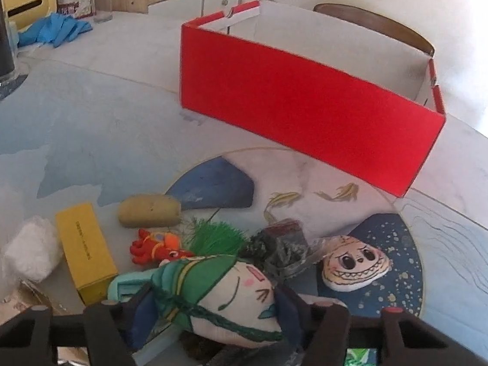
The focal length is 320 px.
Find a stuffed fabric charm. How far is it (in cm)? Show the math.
Position in the image: (220, 298)
Endpoints: (209, 256), (222, 342)
Size in the image = sqrt((222 - 209)^2 + (342 - 256)^2) = 87 px
Physical size: about 3.8 cm
Distance = focal length * physical size / size in the image = 320 * 3.8 / 87 = 14.0 cm
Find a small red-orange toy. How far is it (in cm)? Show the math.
Position in the image: (152, 248)
Endpoints: (129, 248), (180, 241)
Size in the image = sqrt((180 - 129)^2 + (248 - 241)^2) = 51 px
Physical size: about 3.7 cm
Distance = focal length * physical size / size in the image = 320 * 3.7 / 51 = 23.2 cm
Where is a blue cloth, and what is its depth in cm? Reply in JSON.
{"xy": [56, 29], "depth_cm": 53.7}
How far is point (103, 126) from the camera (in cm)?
35.2
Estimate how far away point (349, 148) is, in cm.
30.2
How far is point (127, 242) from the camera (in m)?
0.25
